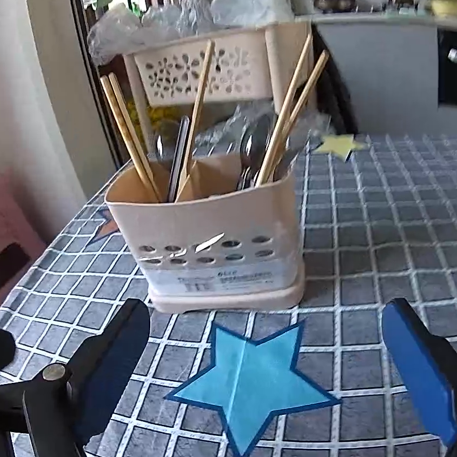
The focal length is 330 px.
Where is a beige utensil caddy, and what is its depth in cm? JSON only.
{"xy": [214, 249], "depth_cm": 26.1}
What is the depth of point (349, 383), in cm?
22.3
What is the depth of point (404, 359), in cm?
9.3
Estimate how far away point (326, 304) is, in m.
0.29
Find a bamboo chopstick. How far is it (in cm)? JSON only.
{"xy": [106, 80], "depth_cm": 28.5}
